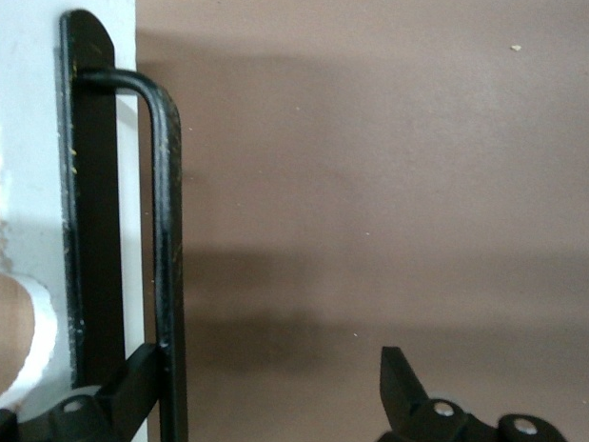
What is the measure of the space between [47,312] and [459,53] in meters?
0.290

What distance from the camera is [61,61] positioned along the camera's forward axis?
13.9cm

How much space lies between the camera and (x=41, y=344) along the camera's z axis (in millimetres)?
131

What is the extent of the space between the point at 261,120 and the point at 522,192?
200 millimetres

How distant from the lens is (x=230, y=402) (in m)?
0.302

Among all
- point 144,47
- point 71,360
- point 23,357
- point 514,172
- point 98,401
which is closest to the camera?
point 98,401

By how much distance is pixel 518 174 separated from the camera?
0.870 feet

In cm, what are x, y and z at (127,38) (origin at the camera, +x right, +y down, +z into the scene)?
(-7.8, -8.5, 17.2)

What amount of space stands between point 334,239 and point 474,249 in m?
0.104

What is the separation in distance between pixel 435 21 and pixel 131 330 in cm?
28.1

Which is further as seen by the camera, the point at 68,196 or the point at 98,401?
the point at 68,196

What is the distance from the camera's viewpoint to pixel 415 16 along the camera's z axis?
26.7 centimetres

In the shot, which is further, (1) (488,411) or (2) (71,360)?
(1) (488,411)

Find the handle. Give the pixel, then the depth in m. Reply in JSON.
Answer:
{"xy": [167, 243], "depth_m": 0.134}

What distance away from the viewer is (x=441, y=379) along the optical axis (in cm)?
28.1

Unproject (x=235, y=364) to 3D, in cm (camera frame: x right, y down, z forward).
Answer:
(-4.8, 11.7, 29.9)

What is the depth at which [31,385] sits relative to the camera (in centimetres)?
12.5

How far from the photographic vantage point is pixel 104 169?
6.16 inches
